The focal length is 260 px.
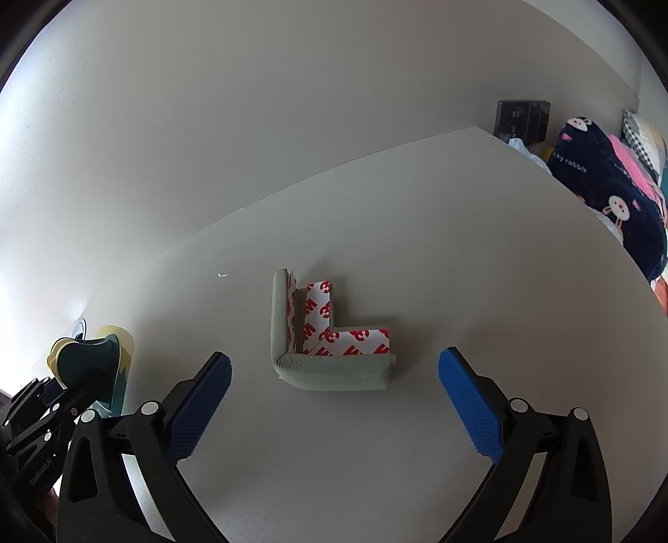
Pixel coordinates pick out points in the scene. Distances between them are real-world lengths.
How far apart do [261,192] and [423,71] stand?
0.206 meters

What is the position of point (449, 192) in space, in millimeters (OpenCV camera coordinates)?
(97, -74, 192)

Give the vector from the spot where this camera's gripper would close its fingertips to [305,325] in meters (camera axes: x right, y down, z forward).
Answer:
(-0.017, -0.012, 0.009)

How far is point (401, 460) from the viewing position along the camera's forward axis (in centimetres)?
10.1

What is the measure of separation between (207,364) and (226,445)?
6.7 cm

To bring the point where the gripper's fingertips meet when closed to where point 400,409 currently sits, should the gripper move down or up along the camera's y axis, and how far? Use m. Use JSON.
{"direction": "down", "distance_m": 0.029}

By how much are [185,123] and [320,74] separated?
4.55 inches

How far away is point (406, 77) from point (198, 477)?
361 millimetres

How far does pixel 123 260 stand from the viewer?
0.200 meters

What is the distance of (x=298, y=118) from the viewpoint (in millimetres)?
186

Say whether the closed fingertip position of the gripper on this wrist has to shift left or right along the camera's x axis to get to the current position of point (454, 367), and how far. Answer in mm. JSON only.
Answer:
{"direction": "right", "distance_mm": 49}

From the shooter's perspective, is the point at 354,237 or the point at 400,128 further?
the point at 400,128

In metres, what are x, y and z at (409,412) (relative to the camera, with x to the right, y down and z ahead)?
(0.038, 0.067, 0.114)

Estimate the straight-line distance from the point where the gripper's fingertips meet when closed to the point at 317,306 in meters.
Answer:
0.028

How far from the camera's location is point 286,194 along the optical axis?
0.743 ft

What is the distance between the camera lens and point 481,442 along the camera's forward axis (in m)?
0.063

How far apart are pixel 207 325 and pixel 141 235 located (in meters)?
0.127

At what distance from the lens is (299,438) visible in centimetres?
11.6

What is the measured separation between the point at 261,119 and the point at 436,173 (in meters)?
0.160

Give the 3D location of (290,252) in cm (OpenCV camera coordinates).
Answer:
(-3.2, -2.0, 18.5)

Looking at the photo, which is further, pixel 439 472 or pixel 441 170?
pixel 441 170

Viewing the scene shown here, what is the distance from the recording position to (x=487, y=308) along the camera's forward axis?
0.440ft

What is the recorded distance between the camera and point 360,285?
16.0cm

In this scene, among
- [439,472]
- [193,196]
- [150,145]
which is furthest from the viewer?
[193,196]

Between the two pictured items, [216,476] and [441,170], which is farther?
[441,170]

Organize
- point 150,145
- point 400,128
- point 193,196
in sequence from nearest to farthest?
point 150,145, point 193,196, point 400,128

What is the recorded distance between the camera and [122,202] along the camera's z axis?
16.3cm
